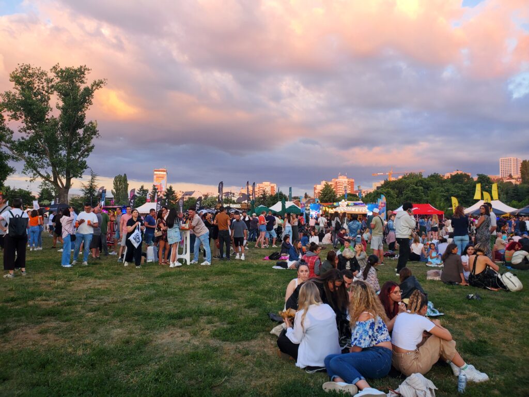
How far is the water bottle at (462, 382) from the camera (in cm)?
344.0
